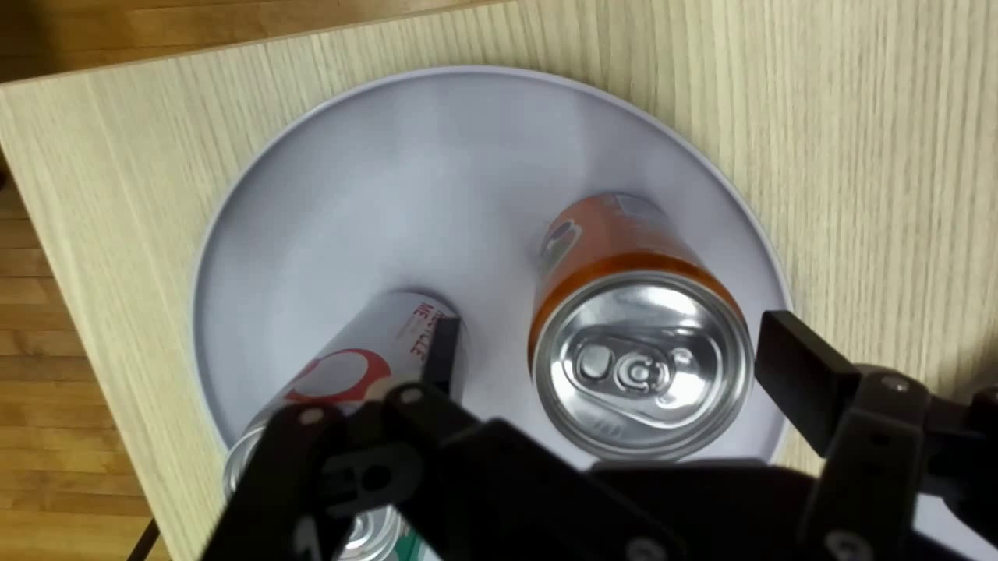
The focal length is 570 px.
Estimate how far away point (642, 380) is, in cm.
14.5
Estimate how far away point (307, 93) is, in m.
0.232
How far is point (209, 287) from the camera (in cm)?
25.3
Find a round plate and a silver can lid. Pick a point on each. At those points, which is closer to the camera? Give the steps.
Round plate: pixel (407, 192), depth ≈ 23.8 cm
Silver can lid: pixel (642, 355), depth ≈ 14.4 cm
Compare the depths: 14.4 < 23.8
Closer: silver can lid
